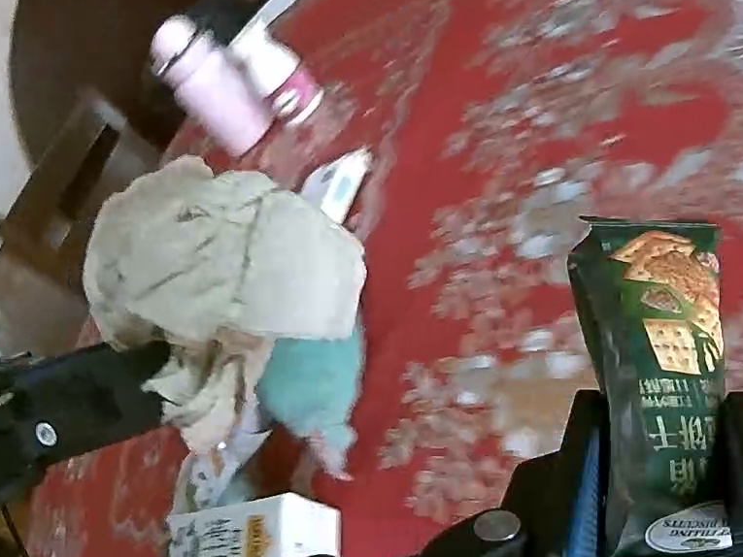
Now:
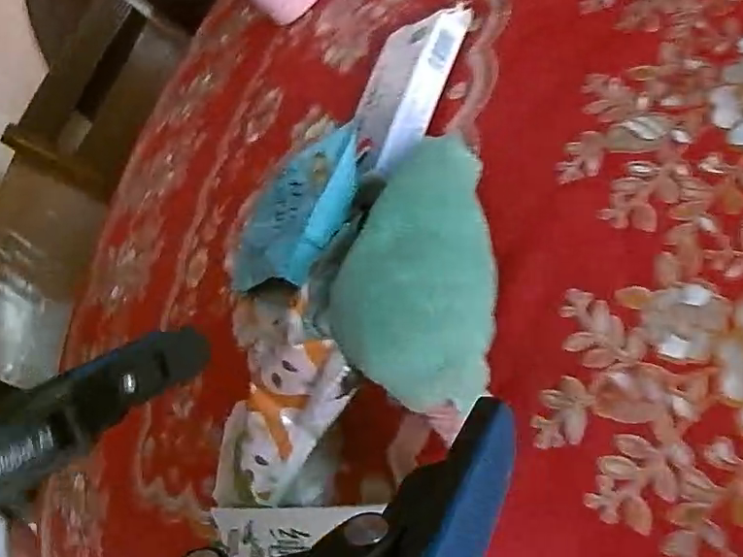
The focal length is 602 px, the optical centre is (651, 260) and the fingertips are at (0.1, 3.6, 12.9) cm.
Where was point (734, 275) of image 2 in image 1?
[509, 346]
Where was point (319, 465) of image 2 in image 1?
[243, 484]
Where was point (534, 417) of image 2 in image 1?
[381, 448]
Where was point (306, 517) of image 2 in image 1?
[231, 510]
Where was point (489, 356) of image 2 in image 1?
[355, 408]
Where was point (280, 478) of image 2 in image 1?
[215, 489]
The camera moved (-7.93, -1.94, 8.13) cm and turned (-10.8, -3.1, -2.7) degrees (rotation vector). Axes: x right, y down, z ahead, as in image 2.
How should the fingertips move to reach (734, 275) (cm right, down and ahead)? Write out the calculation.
In image 1: (509, 346)
Lens distortion: small
With the camera's turn undone = (509, 346) rotated by (10.8, 3.1, 2.7) degrees = (543, 226)
Parallax in x = 543 - 734 = -191 px
Pixels from centre = 543 - 651 = -108 px
Depth = (focal length × move right - pixels from centre × move ahead) / parallax = (602 × (-7.93) - (-108) × 8.13) / (-191) = (-4773.86 - (-878.04)) / (-191) = -3895.82 / (-191) = 20.4 cm
Right of the camera = (x - centre x) × depth / focal length = (734 - 651) × 20.4 / 602 = 2.8 cm
Down from the camera = (y - centre y) × depth / focal length = (275 - 260) × 20.4 / 602 = 0.5 cm
From the fingertips = (right, down, depth) - fingertips = (2.8, 0.5, 20.4) - (0.1, 3.6, 12.9) = (2.7, -3.1, 7.5) cm
Would the fingertips close on that exact spot? no
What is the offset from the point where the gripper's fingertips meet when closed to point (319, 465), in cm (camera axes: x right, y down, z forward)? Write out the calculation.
In image 1: (243, 484)
Lens distortion: too large to triangulate
Depth by eye ≈ 20.6 cm
Right of the camera ≈ -13.4 cm
Down from the camera ≈ 8.3 cm
From the fingertips = (right, down, depth) - fingertips = (-13.4, 8.3, 20.6) - (0.1, 3.6, 12.9) = (-13.5, 4.7, 7.7) cm
Would the fingertips close on that exact spot? no
